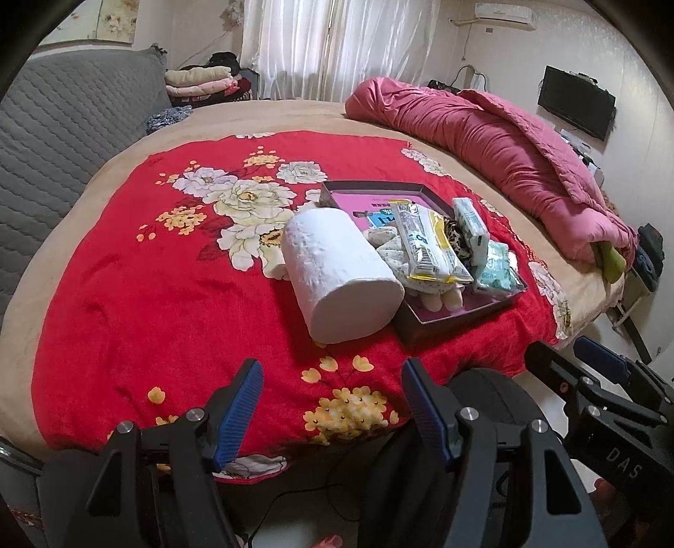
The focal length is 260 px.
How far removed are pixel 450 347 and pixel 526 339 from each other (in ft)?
0.511

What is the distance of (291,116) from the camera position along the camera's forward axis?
3.186 ft

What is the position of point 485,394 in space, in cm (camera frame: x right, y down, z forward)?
(15.0, 9.9, 21.3)

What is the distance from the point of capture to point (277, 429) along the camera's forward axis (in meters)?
0.198

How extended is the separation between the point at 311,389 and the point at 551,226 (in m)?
0.731

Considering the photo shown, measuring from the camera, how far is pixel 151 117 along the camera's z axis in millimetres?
897

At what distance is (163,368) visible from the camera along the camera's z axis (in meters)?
0.204

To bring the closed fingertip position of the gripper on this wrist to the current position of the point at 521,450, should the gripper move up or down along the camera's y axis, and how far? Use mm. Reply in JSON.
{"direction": "down", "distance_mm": 18}

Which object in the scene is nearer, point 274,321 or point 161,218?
point 274,321

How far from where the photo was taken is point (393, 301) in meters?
0.239

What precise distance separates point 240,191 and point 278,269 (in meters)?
0.240

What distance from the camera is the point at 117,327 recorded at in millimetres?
213

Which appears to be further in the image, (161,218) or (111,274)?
(161,218)

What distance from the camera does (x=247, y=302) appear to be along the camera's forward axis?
27.0 centimetres

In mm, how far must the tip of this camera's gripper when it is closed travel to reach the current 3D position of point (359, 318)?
111

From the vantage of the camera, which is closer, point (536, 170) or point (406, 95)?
point (536, 170)

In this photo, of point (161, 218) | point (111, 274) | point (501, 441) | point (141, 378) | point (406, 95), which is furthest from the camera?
point (406, 95)

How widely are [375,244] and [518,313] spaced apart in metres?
0.233

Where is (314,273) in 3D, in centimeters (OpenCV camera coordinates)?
(-1.7, -1.8, 21.8)

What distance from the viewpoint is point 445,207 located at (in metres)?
0.440

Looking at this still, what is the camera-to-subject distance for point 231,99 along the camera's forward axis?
4.545ft

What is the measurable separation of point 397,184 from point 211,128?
81.2cm

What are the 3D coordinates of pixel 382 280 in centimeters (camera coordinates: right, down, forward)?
(3.9, -1.2, 21.1)

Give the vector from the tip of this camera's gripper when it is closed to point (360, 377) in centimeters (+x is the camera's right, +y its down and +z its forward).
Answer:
(2.5, 4.3, 10.3)

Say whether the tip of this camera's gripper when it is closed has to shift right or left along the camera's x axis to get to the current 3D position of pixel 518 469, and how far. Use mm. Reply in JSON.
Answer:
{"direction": "right", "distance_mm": 63}

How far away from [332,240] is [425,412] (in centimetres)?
18.2

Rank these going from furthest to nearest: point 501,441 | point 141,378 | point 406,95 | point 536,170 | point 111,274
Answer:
point 406,95, point 536,170, point 111,274, point 141,378, point 501,441
